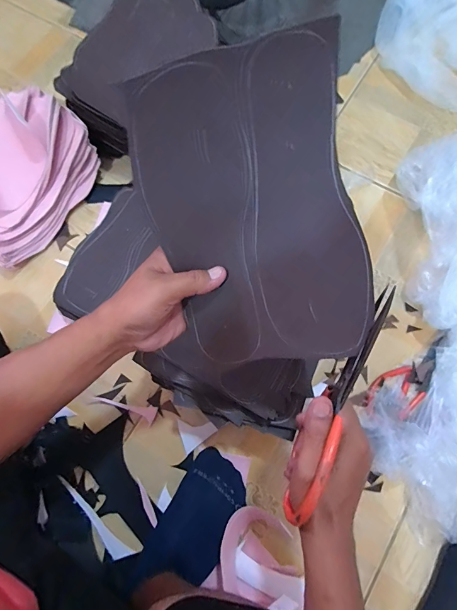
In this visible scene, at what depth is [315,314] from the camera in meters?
0.31

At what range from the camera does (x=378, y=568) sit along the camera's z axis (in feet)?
1.57

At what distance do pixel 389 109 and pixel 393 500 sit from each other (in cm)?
68.9

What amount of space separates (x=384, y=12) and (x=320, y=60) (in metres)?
0.67

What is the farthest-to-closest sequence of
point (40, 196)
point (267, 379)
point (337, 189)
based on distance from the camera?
point (40, 196)
point (267, 379)
point (337, 189)

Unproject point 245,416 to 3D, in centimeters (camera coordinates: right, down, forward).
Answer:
(2.1, 13.6, 42.7)

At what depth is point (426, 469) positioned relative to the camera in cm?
48.0

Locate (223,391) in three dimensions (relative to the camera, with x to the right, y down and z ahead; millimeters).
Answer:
(-6, 101, 409)

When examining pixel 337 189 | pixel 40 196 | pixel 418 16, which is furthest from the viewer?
pixel 418 16

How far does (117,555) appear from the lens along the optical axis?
1.606 ft

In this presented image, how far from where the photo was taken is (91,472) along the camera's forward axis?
0.52 metres

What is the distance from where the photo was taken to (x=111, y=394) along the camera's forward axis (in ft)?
1.81

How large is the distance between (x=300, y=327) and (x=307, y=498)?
13.6 cm

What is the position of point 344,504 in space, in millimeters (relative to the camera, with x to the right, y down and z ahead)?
(94, 162, 284)

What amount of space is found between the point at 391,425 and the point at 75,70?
2.517ft

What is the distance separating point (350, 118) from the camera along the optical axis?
671 millimetres

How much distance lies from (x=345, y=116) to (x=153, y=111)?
53.7 cm

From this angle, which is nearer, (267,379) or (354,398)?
(267,379)

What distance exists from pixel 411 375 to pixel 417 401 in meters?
0.04

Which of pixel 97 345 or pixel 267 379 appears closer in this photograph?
pixel 97 345

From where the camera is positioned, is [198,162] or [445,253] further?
[445,253]

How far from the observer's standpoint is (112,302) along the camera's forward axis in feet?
1.01

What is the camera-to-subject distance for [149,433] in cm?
53.8
